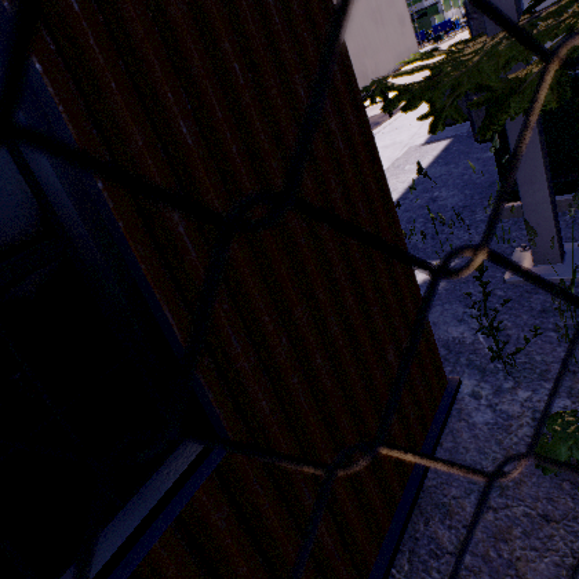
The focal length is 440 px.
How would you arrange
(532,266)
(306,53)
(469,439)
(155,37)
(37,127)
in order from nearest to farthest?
1. (37,127)
2. (155,37)
3. (306,53)
4. (469,439)
5. (532,266)

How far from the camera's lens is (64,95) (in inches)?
37.8

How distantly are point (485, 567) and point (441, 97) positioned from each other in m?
2.24

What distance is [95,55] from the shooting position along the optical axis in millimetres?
1024

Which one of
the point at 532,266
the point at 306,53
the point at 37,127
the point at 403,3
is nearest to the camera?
the point at 37,127

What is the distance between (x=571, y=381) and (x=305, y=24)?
2.29m

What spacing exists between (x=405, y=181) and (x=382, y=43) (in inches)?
343

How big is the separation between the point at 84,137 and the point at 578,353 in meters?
2.80

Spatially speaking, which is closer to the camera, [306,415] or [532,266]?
[306,415]

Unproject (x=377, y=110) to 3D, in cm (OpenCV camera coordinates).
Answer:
(352, -738, 1804)

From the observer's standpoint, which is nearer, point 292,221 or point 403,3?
point 292,221

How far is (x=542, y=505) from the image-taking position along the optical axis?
2038 mm

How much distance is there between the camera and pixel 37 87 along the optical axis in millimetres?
946

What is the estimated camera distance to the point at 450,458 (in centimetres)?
239

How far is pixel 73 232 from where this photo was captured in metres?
1.09

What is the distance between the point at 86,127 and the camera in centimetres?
100

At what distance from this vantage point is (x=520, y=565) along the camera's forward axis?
1.86 metres

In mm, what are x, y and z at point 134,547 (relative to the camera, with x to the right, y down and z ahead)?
(-398, 651, 1128)

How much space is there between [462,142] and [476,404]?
20.3 ft

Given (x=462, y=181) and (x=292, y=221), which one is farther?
(x=462, y=181)

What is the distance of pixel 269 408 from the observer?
1.48 metres

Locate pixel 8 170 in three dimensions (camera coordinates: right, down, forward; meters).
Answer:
(-0.67, -0.29, 0.99)

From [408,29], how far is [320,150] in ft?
52.4
